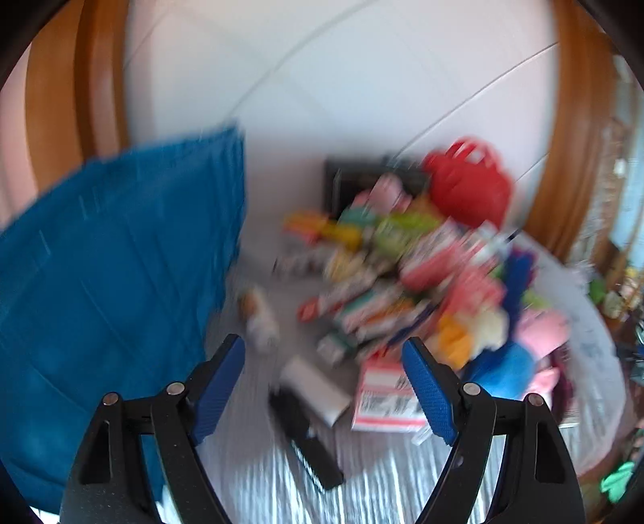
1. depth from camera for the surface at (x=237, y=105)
About 52.9 centimetres
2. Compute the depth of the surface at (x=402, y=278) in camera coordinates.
About 40.8 centimetres
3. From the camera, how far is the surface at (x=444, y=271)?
About 37.6 centimetres
